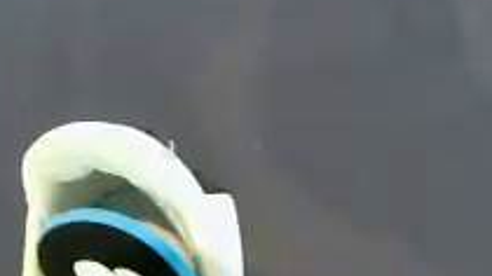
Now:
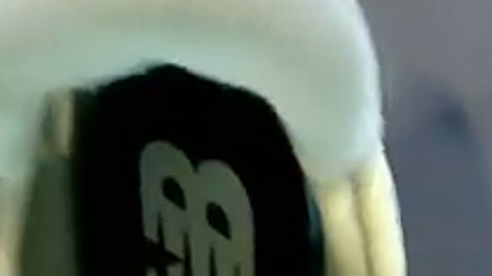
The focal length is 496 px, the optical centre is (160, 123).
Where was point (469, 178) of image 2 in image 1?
[363, 248]
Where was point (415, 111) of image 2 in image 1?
[313, 208]
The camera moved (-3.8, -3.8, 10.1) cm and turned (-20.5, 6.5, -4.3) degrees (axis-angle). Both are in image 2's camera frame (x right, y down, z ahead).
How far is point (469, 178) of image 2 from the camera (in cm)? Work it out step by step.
In image 1: (363, 248)
Lens distortion: too large to triangulate
Depth by eye ≈ 15.4 cm
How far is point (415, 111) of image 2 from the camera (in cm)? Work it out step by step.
In image 1: (313, 208)
Lens distortion: too large to triangulate
Depth by eye ≈ 15.6 cm
